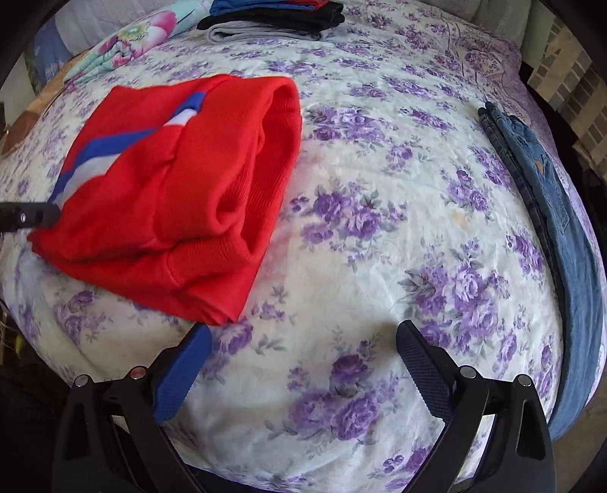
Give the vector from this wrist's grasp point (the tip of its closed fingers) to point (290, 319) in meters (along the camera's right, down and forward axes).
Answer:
(-0.008, -0.007, -0.020)

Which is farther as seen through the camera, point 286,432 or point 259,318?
point 259,318

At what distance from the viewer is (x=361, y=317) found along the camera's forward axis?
108 mm

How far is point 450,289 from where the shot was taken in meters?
0.11

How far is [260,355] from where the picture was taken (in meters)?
0.10

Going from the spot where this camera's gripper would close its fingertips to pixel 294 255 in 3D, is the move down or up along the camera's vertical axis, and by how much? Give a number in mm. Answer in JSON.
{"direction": "up", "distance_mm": 38}

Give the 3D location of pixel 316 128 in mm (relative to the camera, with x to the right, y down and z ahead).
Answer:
(9, -104, 166)

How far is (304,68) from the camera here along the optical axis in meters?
0.23

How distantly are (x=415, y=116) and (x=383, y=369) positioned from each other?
228mm

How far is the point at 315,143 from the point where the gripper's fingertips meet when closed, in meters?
0.13

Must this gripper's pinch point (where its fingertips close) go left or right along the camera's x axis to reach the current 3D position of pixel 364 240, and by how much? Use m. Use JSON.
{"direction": "right", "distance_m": 0.031}

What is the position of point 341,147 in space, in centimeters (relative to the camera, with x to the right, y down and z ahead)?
(2.7, -8.1, 15.7)

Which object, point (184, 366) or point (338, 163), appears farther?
point (338, 163)

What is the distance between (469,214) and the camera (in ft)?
0.45

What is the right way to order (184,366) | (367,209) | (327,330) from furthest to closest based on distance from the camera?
(367,209), (327,330), (184,366)

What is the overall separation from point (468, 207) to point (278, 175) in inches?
5.36

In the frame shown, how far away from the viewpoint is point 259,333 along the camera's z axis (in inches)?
4.16

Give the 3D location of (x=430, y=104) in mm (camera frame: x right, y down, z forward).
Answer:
(153, -189, 209)

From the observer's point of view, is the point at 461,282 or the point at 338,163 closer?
the point at 461,282

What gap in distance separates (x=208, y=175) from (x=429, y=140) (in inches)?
7.36

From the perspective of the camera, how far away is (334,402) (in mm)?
91

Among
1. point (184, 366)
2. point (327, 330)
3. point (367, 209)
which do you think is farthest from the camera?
point (367, 209)

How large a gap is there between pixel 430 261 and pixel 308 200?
0.08m

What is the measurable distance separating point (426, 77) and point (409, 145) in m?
0.25

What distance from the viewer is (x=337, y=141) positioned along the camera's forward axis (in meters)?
0.16

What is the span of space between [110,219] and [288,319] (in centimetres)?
9.8

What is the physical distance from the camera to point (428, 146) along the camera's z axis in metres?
0.16
